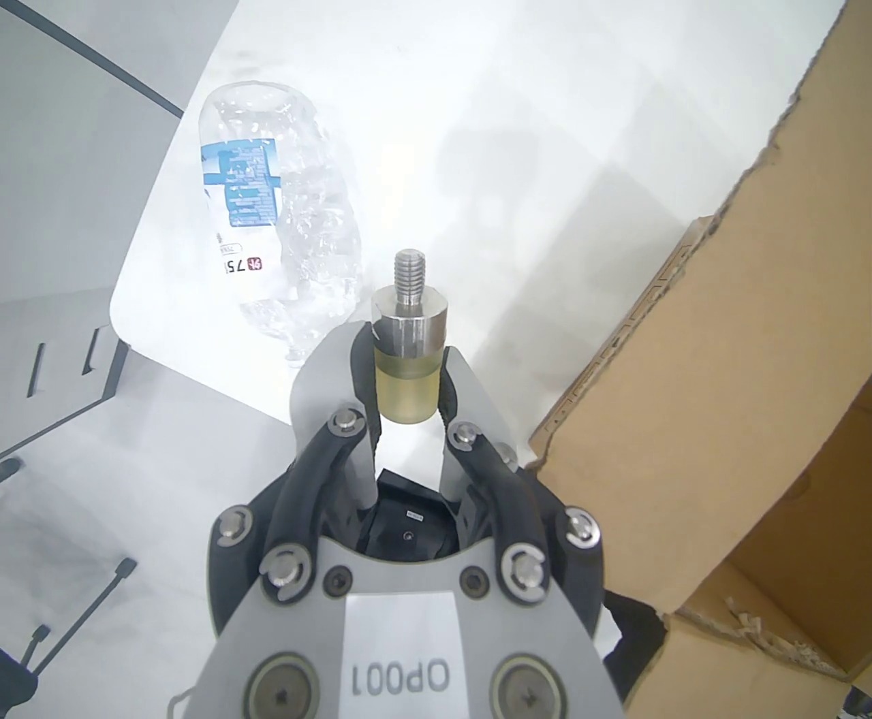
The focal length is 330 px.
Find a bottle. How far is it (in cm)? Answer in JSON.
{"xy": [276, 195], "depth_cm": 18.4}
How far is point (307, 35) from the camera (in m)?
0.204
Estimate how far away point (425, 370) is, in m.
0.117
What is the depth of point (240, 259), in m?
0.187
